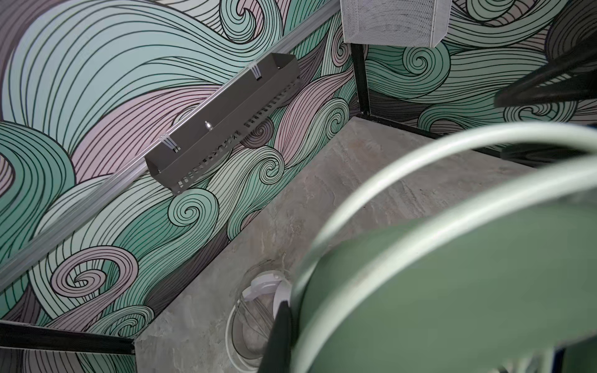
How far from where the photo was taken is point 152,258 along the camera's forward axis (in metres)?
0.65

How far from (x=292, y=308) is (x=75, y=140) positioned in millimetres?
592

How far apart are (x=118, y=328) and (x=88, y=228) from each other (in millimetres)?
366

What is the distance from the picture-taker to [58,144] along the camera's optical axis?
0.42m

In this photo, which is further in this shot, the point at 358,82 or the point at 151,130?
the point at 358,82

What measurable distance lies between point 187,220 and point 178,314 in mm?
293

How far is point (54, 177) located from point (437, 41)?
0.90m

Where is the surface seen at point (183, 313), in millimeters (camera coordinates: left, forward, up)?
(360, 679, -370)

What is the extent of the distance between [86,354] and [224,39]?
0.90m

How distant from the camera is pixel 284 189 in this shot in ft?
2.67

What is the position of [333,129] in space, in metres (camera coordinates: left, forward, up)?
(-0.167, 0.887, 0.246)

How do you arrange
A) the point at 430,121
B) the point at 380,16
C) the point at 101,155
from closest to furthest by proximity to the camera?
the point at 101,155, the point at 380,16, the point at 430,121

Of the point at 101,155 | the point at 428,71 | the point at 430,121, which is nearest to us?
the point at 101,155

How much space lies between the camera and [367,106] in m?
0.91

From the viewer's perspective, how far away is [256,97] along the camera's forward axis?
46.2cm

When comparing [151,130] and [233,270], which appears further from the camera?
[233,270]

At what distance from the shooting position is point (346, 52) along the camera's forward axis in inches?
29.61

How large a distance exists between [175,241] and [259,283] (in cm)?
32.8

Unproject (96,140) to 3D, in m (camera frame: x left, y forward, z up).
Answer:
(0.431, 0.455, 0.104)

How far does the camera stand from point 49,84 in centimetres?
38.3

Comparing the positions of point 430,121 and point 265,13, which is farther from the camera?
point 430,121

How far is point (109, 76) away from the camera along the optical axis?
425 mm

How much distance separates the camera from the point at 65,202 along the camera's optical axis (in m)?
0.47
